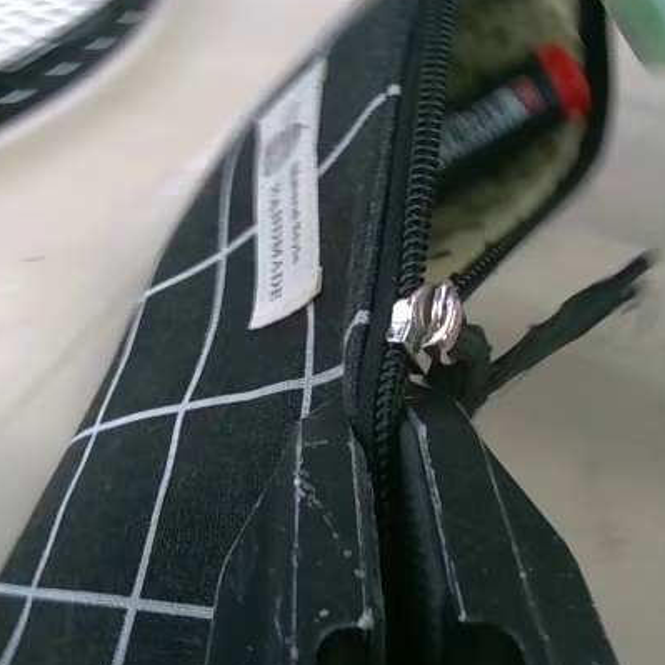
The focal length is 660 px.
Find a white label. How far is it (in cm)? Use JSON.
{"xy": [287, 130], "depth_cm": 15.9}
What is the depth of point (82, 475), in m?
0.16
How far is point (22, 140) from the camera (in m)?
0.29
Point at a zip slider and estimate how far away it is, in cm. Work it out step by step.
Position in the image: (429, 319)
Opposite edges: (415, 361), (436, 284)
Apparent span = sqrt((436 - 415)^2 + (361 - 284)^2) = 80 px
Actual span: about 1.1 cm
Distance = focal length * actual span / apparent span = 660 * 1.1 / 80 = 9.1 cm
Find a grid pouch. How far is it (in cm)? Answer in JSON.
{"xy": [187, 624], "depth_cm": 11.3}
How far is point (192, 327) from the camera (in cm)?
16.0
